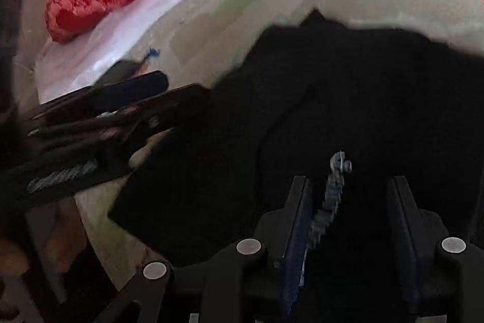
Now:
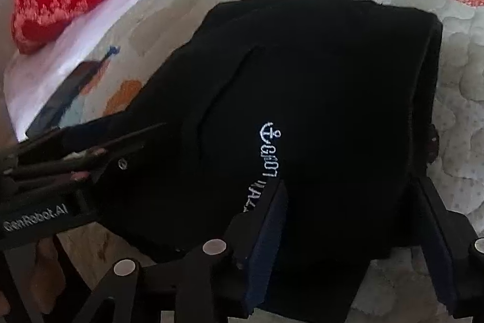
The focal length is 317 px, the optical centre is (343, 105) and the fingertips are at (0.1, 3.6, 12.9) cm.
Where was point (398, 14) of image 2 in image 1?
[470, 63]
